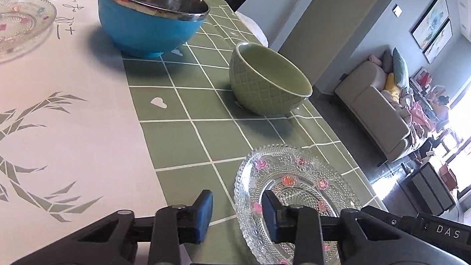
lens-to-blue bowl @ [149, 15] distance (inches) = 7
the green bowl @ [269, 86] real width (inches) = 3
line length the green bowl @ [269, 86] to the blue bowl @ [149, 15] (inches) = 5
